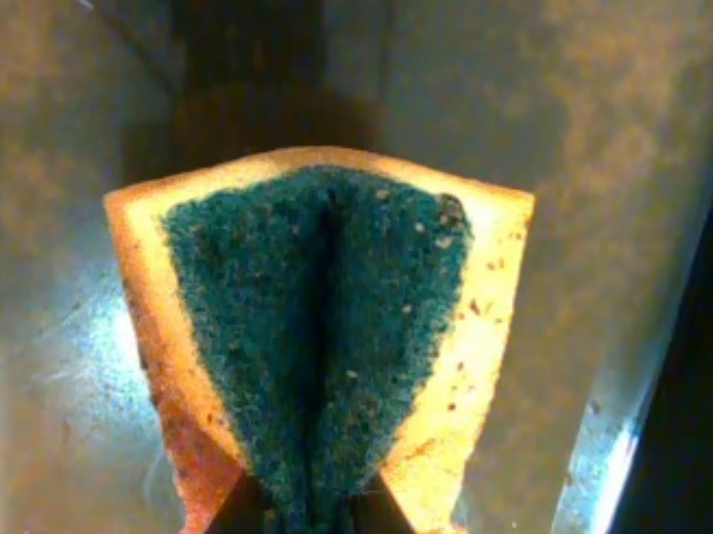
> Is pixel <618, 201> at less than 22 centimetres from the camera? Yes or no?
Yes
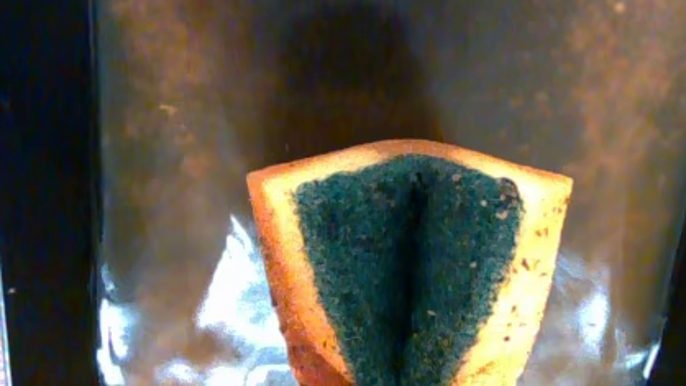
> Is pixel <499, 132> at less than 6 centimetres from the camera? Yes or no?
No
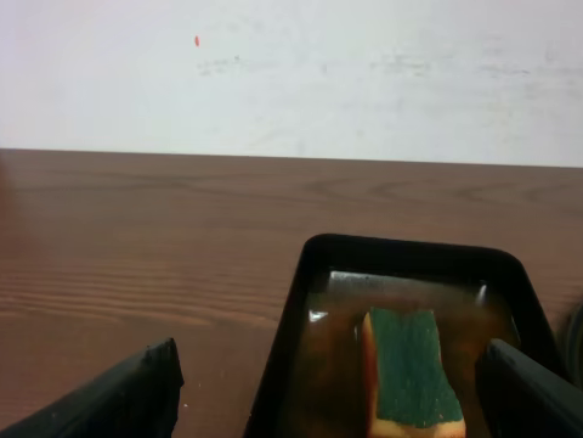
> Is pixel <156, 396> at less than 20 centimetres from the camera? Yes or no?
Yes
